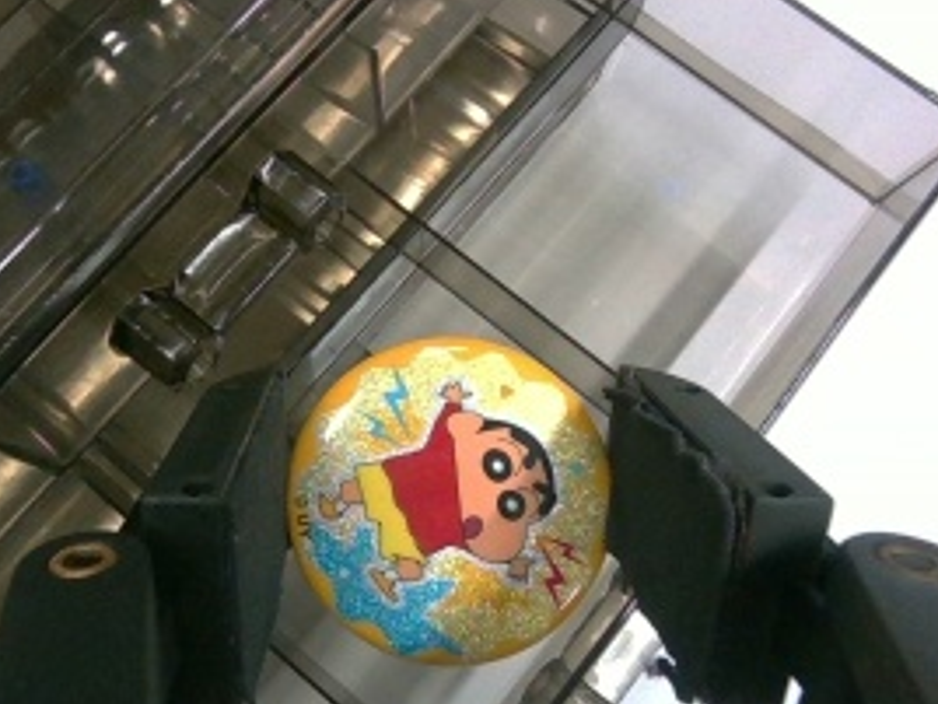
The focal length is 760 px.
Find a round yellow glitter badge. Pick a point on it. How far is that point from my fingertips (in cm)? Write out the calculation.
Where the fingertips would meet: pixel (442, 454), depth: about 11.4 cm
Round yellow glitter badge: pixel (446, 464), depth: about 8.9 cm
Ahead = object depth - fingertip depth = 8.9 - 11.4 = -2.5 cm
Right of the fingertips: about -0.2 cm
Down from the fingertips: about 0.0 cm
Total distance = sqrt(ahead^2 + right^2 + down^2) = sqrt((-2.5)^2 + (-0.2)^2 + 0.0^2) = 2.5 cm
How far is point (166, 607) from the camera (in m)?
0.073
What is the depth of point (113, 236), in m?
0.086
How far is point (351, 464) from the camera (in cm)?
9.0
